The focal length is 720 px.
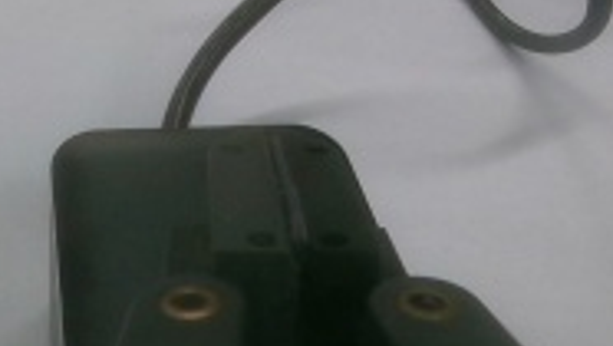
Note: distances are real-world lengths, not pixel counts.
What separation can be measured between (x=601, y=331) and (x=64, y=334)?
0.169m

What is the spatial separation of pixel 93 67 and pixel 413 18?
0.131 metres

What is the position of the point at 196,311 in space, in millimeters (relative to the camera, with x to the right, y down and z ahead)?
(-11, 14, 71)

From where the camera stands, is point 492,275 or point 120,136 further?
point 492,275

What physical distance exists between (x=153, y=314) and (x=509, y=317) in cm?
15.7

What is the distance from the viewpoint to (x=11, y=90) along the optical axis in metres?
0.214

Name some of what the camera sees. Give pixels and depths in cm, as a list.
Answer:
- block [143, 196]: 12.4 cm

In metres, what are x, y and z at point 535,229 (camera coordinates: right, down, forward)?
(0.069, 0.017, 0.233)

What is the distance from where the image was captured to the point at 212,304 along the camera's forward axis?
7.2 cm

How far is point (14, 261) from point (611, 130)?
8.34 inches

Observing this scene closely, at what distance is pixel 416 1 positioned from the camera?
300 millimetres

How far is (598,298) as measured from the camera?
0.724 ft

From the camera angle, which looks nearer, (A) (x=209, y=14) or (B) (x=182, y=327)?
(B) (x=182, y=327)

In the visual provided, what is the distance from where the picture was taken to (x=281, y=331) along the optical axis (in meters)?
0.079

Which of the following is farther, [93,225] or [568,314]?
[568,314]

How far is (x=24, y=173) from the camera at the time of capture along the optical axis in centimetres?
19.6

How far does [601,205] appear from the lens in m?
0.247

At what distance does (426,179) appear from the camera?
0.235 metres
